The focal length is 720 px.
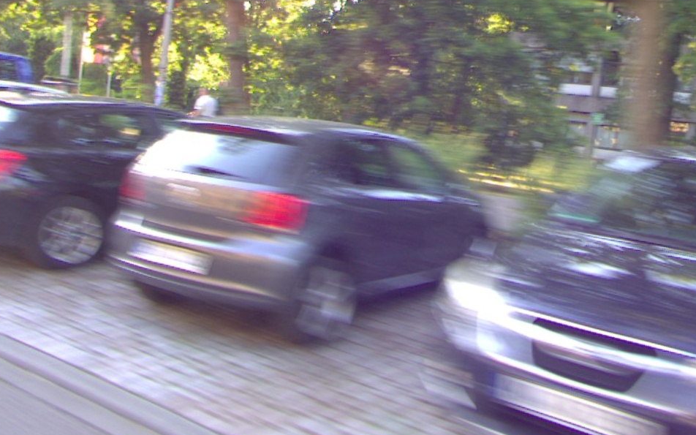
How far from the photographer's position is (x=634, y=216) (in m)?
4.86

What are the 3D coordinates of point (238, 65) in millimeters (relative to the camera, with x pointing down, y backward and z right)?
(-2296, -11481, -1682)

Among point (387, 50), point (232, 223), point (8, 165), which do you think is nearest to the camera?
point (232, 223)

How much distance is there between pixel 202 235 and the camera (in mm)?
4781

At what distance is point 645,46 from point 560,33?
9.68 metres

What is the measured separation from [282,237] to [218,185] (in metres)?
0.53

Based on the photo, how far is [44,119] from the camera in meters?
6.45

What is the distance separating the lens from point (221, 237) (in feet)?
15.6

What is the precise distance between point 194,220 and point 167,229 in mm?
234

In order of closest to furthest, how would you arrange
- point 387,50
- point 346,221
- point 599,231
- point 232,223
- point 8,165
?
1. point 599,231
2. point 232,223
3. point 346,221
4. point 8,165
5. point 387,50

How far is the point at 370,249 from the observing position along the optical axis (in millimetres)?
5378

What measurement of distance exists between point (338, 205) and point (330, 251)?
18.4 inches

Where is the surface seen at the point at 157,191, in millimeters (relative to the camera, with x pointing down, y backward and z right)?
(-175, -5037, -1245)

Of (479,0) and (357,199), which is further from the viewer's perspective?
(479,0)

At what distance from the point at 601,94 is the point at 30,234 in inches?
1611

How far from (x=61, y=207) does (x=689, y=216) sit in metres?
4.97

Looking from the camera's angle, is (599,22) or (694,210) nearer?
(694,210)

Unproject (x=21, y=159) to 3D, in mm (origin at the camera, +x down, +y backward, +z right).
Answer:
(-470, -6201, -2584)

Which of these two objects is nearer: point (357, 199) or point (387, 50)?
point (357, 199)

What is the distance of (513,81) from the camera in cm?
1696

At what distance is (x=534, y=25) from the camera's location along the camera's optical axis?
17.2 m

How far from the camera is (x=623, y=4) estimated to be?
7367 mm

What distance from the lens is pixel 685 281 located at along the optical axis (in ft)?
9.69
